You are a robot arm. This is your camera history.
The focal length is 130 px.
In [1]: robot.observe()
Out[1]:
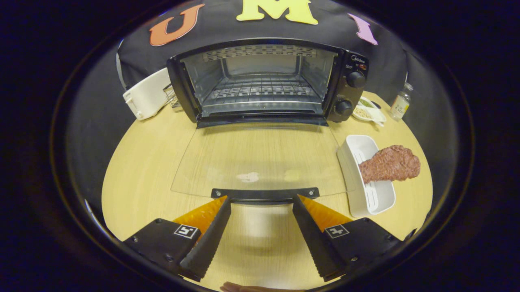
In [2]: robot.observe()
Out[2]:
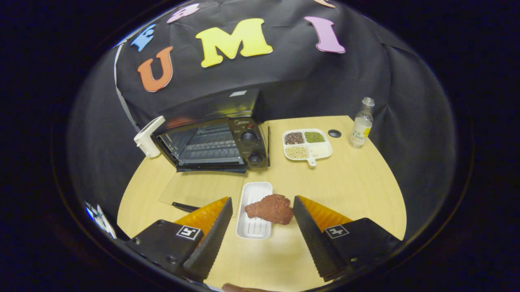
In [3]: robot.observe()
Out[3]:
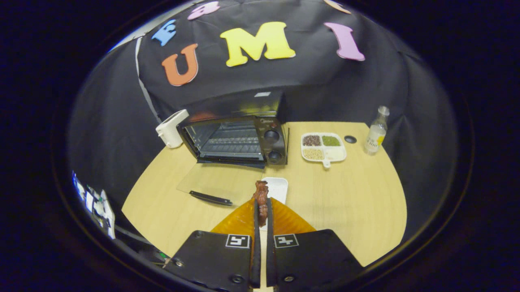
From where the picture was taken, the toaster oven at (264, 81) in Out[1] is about 334mm away.
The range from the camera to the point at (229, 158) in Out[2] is 374mm.
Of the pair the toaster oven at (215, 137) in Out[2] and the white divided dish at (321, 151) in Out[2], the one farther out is the toaster oven.
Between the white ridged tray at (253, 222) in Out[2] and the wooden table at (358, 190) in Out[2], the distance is 288mm.
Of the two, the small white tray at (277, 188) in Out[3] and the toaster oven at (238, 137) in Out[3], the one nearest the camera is the small white tray.
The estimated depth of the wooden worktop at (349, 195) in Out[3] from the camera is 279mm.
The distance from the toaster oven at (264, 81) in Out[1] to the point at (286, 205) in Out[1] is 358mm.
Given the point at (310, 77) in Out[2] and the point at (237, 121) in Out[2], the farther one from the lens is the point at (310, 77) in Out[2].
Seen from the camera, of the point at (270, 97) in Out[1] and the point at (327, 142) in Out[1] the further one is the point at (270, 97) in Out[1].
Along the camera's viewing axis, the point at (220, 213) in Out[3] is 306mm out.
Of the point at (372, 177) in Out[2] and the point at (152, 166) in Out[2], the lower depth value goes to the point at (372, 177) in Out[2].
